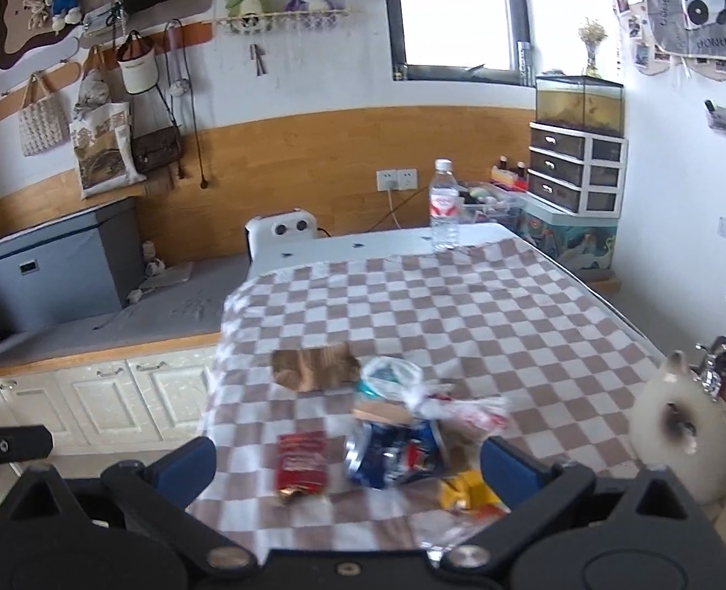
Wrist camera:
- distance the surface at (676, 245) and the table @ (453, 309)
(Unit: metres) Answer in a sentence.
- Going straight from the surface at (676, 245) to the table @ (453, 309) covers 0.879 m.
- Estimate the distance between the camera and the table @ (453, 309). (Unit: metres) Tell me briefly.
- The table @ (453, 309) lies at roughly 0.692 m from the camera.
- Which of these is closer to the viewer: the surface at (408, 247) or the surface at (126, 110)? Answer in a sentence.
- Comparing the surface at (408, 247) with the surface at (126, 110), the nearer to the camera is the surface at (408, 247).
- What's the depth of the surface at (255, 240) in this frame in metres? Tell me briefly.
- The scene depth at the surface at (255, 240) is 1.237 m.
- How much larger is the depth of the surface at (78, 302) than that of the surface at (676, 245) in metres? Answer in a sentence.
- Taking the surface at (676, 245) as the reference, the surface at (78, 302) is farther away by 0.252 m.
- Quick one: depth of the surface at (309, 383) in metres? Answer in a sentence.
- From the viewpoint of this photo, the surface at (309, 383) is 0.500 m away.
